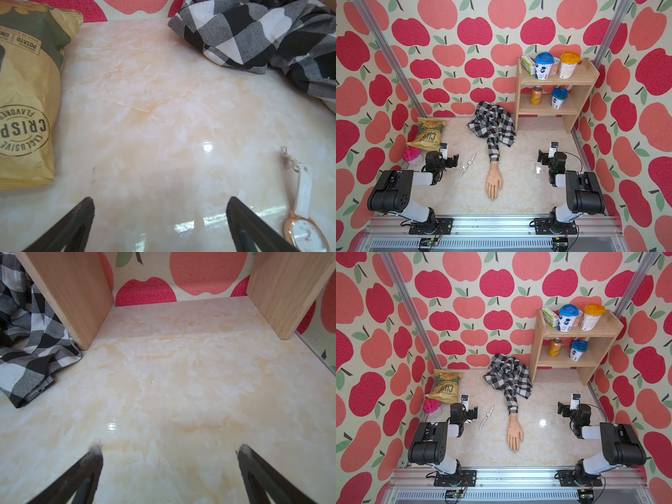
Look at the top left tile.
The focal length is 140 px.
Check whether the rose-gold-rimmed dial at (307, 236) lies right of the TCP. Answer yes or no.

yes

